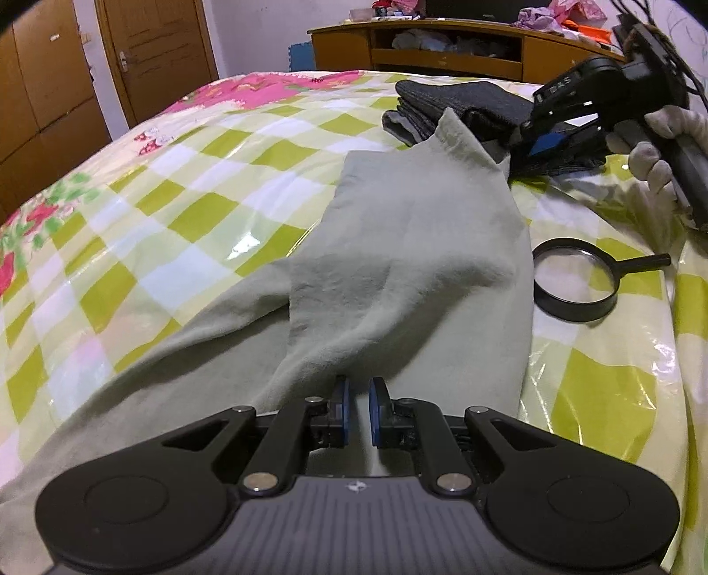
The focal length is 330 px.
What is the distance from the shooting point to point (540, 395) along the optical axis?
0.449 feet

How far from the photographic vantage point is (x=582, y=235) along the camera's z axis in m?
0.209

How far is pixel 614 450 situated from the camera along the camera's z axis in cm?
10.5

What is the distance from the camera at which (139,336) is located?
18.3cm

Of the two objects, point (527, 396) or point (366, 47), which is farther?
point (366, 47)

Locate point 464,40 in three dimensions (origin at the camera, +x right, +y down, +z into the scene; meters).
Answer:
(0.414, -1.026, 0.919)

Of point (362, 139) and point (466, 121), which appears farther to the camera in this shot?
point (362, 139)

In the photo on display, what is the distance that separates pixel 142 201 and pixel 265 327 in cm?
28.3

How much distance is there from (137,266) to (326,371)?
0.676ft

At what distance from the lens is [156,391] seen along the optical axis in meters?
0.154

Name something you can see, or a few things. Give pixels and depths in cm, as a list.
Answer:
- pants [398,248]: 17.8 cm

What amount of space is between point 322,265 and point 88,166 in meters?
0.789

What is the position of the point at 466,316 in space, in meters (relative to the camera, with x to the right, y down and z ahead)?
(0.056, 0.005, 0.164)

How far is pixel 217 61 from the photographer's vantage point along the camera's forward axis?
2.183m

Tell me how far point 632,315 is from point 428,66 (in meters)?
1.285

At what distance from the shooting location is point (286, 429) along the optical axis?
0.082 metres

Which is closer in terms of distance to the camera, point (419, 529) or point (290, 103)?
point (419, 529)

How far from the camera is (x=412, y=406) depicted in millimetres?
102
